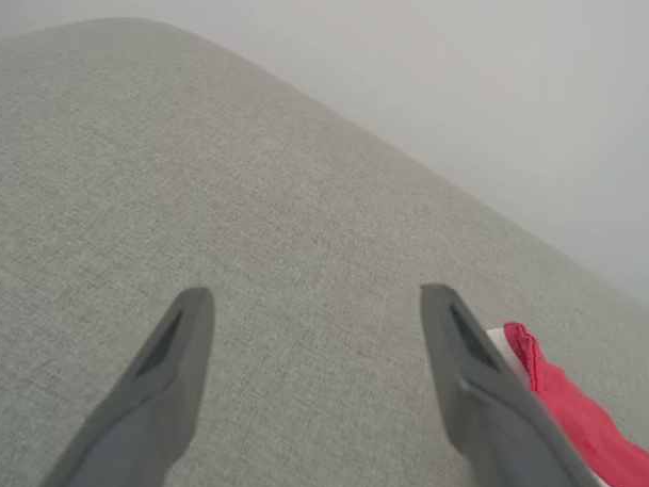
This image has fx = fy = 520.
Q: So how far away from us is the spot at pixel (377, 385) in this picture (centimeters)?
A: The range from the camera to the spot at pixel (377, 385) is 25.1 centimeters.
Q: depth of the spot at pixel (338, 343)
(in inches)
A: The distance between the lens and the spot at pixel (338, 343) is 10.2 inches.
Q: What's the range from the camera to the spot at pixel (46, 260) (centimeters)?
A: The distance between the lens and the spot at pixel (46, 260) is 23.1 centimeters.
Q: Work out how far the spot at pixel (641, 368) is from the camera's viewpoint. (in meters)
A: From where the picture was taken, the spot at pixel (641, 368) is about 0.336 meters away.
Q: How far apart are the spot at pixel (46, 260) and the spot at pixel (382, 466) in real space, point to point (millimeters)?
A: The vector from the spot at pixel (46, 260) to the spot at pixel (382, 466) has a length of 171 millimeters.
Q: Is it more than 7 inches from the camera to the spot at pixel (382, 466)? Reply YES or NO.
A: YES
